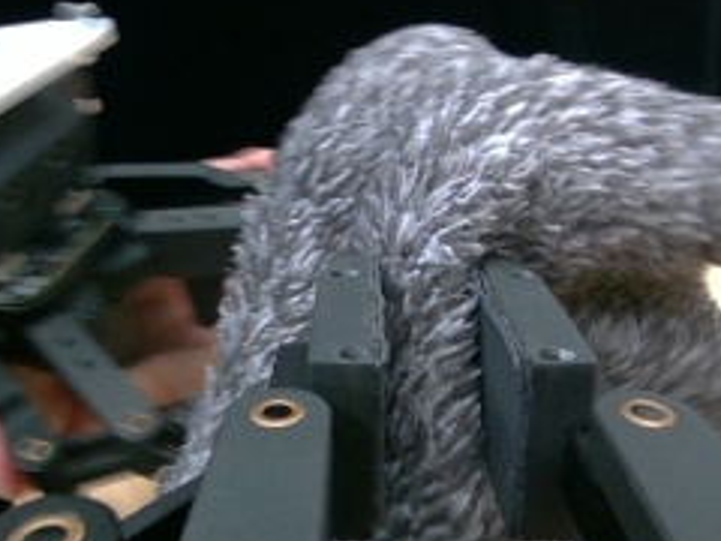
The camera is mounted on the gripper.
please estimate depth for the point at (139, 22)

1050 mm

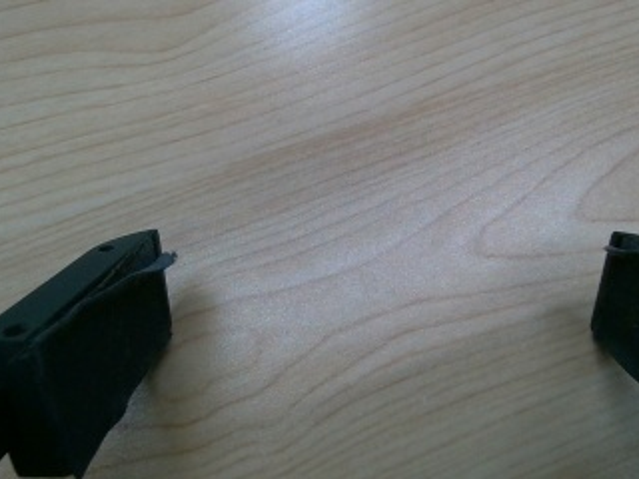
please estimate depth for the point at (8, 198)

115 mm

